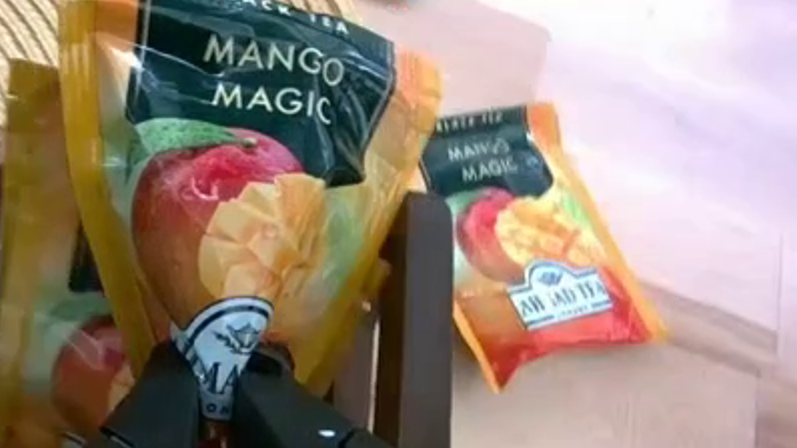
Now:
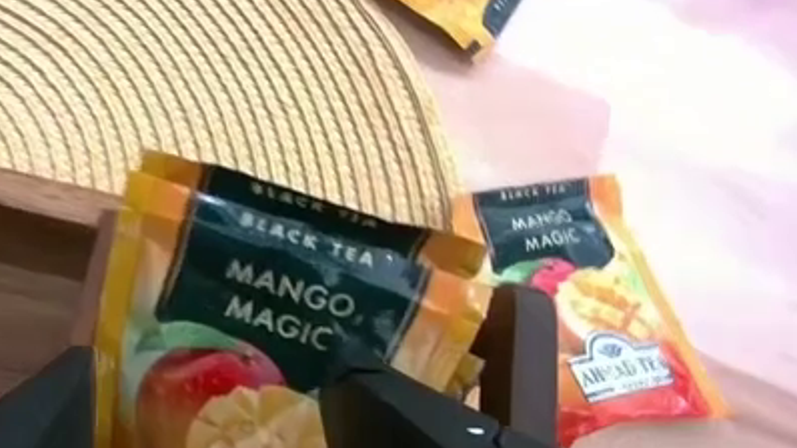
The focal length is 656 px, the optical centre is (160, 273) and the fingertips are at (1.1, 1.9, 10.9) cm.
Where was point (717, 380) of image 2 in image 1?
[655, 304]
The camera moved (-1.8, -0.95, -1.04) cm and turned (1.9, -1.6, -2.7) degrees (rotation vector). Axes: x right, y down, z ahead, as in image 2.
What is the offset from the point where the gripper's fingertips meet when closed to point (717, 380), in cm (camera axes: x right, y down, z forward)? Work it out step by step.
In image 1: (655, 304)
Lens distortion: small
Corrected for the turn = (655, 304) rotated by (-1.9, 1.6, 2.7) degrees = (683, 351)
Shift in x = 683 − 717 = -34 px
Pixels from centre = 683 − 160 = 523 px
Depth = (focal length × move right − pixels from centre × move ahead) / shift = (656 × (-1.8) − 523 × (-1.04)) / (-34) = (-1180.8 − (-543.92)) / (-34) = -636.88 / (-34) = 18.7 cm
Right of the camera ≈ 16.1 cm
Down from the camera ≈ 3.1 cm
From the fingertips = (right, down, depth) − fingertips = (16.1, 3.1, 18.7) − (1.1, 1.9, 10.9) = (15.0, 1.2, 7.8) cm
Is that point where the fingertips would close? no
